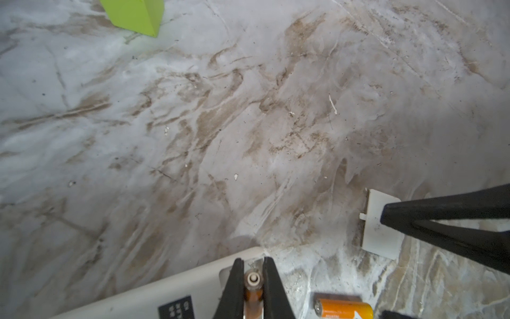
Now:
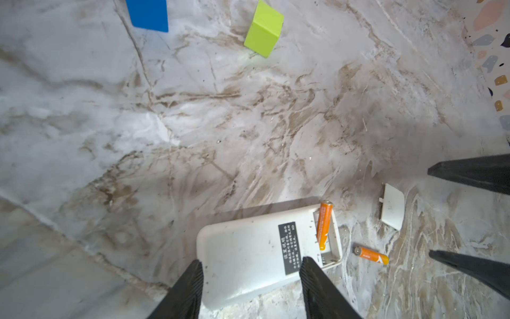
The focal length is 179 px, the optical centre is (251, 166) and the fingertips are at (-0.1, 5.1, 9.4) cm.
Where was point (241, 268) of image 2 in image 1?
out of view
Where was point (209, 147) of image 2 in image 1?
[54, 196]
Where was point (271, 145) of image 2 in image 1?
[166, 171]
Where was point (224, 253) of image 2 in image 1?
out of view
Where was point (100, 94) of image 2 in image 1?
out of view
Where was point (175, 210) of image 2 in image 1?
out of view
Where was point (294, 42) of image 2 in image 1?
[206, 3]
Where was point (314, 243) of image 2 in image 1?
out of view
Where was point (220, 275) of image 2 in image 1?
out of view
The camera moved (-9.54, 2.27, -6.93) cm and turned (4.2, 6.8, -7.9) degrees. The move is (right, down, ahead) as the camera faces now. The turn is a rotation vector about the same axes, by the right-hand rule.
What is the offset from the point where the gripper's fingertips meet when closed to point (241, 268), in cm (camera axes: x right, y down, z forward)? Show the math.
Match in image 1: out of view, so can't triangulate
Estimated depth ~ 13.6 cm
Right of the camera ~ -0.8 cm
Down from the camera ~ 7.2 cm
Offset = (right, down, depth) - fingertips = (-0.8, 7.2, 13.6) - (-0.1, 5.1, 9.4) = (-0.7, 2.1, 4.2) cm
Between the fingers? no
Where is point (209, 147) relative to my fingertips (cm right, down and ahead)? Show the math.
Match in image 1: (54, 196)
Lens distortion: small
Without the rotation = (54, 196) rotated by (-4.2, -6.8, 7.9) degrees = (-7, 182)
Disparity in x = -7 - 209 = -216 px
Pixels from centre = -7 - 251 = -258 px
Depth = (focal length * move right - pixels from centre * move ahead) / disparity = (179 * (-9.54) - (-258) * (-6.93)) / (-216) = (-1707.66 - 1787.94) / (-216) = -3495.6 / (-216) = 16.2 cm
Right of the camera = (x - centre x) * depth / focal length = (209 - 251) * 16.2 / 179 = -3.8 cm
Down from the camera = (y - centre y) * depth / focal length = (147 - 166) * 16.2 / 179 = -1.7 cm
Offset = (right, down, depth) - fingertips = (-3.8, -1.7, 16.2) - (-0.1, 5.1, 9.4) = (-3.7, -6.8, 6.8) cm
Between the fingers? no
